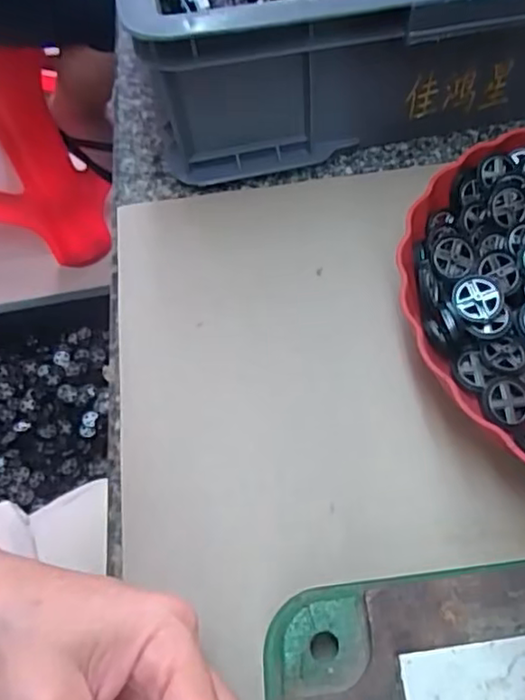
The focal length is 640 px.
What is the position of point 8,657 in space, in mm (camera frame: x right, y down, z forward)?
(-74, 90, 211)

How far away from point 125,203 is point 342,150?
153mm

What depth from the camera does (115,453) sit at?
0.35 metres

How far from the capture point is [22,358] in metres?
1.16

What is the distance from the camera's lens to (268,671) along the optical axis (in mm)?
275

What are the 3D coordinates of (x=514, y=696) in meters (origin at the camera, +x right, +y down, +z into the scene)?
(0.090, 0.121, 0.229)

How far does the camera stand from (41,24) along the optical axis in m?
0.90

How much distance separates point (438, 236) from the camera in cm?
35.5

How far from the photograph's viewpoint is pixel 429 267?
13.70 inches

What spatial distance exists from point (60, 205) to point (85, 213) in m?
0.05

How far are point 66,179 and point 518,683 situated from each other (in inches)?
46.02

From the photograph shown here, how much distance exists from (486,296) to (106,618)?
241 mm

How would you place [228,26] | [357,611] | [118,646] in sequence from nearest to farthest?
[118,646], [357,611], [228,26]

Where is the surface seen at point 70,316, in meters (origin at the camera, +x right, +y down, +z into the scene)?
(-0.327, -0.063, 1.161)

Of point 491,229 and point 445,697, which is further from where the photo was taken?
point 491,229

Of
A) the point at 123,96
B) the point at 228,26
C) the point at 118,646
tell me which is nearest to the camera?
the point at 118,646

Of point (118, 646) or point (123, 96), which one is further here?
point (123, 96)

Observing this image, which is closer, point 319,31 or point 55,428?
point 319,31

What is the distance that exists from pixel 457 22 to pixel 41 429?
93.5 centimetres

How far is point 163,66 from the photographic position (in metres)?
0.35

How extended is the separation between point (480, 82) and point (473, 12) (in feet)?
0.27

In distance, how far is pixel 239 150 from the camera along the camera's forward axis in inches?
16.82

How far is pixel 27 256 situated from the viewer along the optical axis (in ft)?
4.50
